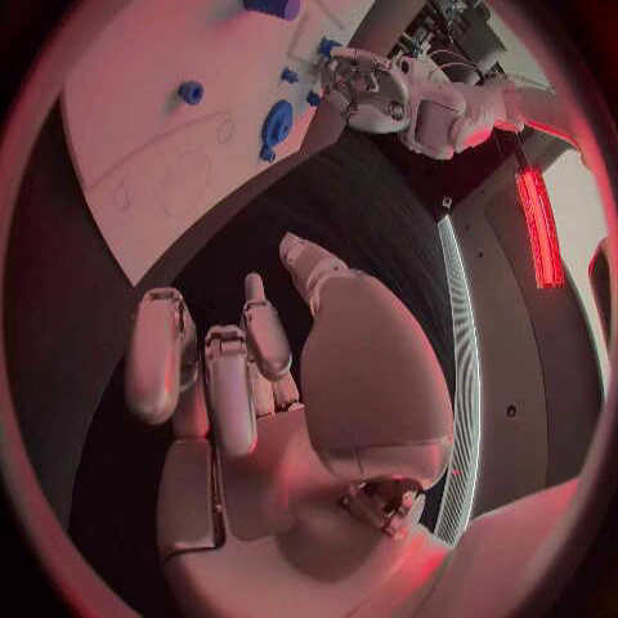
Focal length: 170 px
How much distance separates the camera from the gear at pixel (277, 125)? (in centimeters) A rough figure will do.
19
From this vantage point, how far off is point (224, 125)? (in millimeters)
129
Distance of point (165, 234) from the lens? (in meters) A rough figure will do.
0.15
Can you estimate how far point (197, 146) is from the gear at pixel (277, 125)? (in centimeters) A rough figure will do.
13
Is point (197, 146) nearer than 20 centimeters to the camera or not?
Yes.
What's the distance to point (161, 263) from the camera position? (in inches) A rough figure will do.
7
